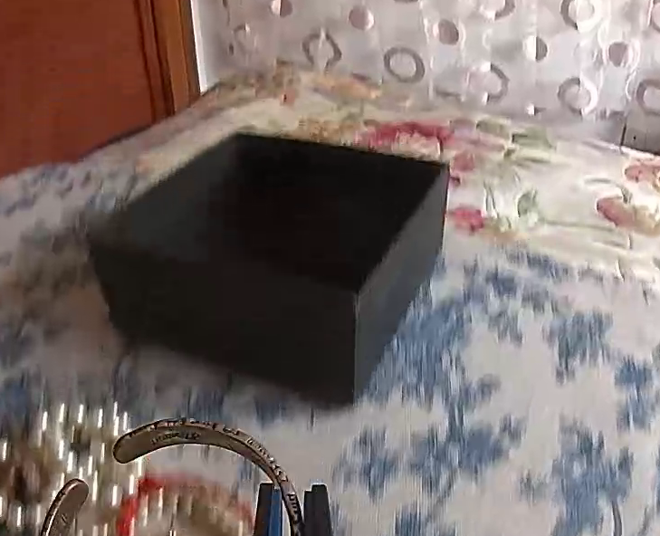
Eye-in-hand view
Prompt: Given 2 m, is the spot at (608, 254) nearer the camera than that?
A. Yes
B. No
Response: A. Yes

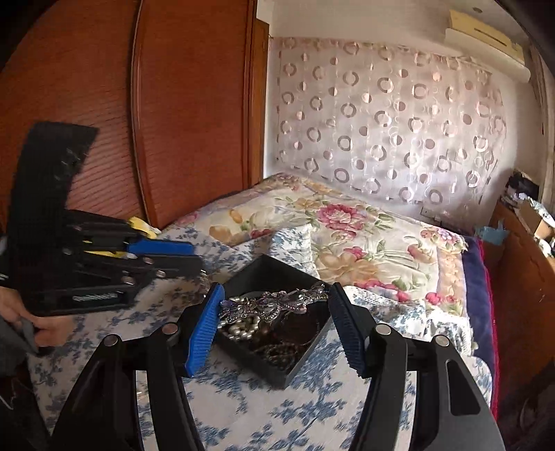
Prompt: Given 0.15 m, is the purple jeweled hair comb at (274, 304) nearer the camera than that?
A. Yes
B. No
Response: A. Yes

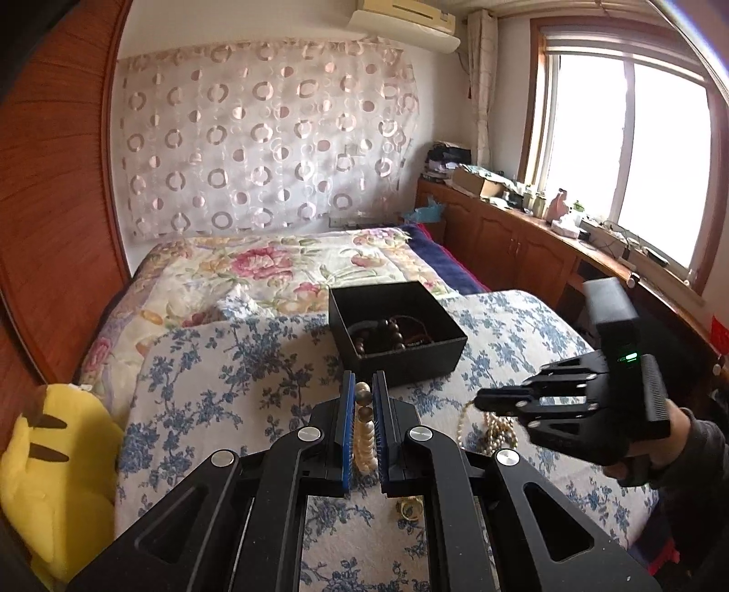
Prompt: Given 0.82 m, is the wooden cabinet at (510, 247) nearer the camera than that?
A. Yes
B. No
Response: B. No

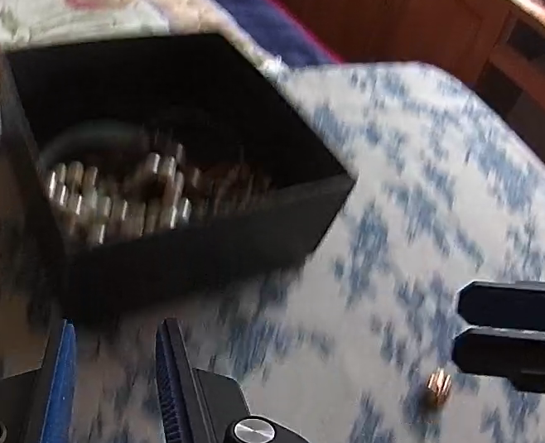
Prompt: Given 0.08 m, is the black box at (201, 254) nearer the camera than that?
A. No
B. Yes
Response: A. No

